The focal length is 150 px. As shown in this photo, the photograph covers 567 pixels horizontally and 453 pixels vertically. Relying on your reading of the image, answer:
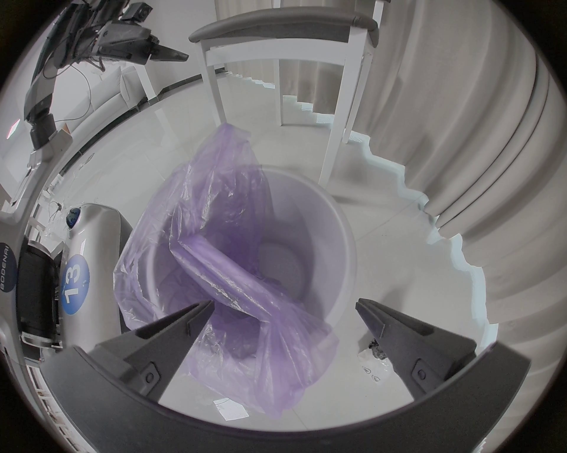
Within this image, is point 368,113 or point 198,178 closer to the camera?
point 198,178

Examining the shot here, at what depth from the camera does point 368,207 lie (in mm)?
456

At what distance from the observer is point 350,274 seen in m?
0.13

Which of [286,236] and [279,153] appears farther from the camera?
[279,153]

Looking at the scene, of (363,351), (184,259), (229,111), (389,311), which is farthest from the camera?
(229,111)

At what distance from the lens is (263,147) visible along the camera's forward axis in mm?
603

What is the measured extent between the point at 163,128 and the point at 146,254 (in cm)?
118.2

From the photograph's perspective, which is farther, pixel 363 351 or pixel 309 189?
pixel 363 351

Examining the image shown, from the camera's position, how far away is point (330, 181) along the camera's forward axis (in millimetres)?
508

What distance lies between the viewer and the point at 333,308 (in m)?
0.12

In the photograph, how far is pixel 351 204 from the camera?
0.46 meters

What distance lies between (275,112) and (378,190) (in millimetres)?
729

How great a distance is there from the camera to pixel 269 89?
103.5 cm

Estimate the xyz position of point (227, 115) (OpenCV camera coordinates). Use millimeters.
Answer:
(-343, -692, 794)

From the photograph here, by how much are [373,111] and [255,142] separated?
546 millimetres

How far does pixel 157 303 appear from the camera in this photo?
119 millimetres

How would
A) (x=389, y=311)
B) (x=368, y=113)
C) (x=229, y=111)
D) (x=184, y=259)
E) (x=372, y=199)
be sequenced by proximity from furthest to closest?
(x=229, y=111) > (x=368, y=113) > (x=372, y=199) > (x=184, y=259) > (x=389, y=311)

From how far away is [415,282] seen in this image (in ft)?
1.11

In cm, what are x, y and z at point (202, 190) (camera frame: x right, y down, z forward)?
(-9.4, -4.3, 16.5)

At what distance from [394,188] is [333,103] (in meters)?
0.54

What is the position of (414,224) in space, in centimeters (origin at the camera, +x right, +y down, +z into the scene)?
(44.8, -0.6, 42.3)

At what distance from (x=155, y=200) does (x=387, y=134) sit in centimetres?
69.7

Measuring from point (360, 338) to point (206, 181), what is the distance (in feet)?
1.42
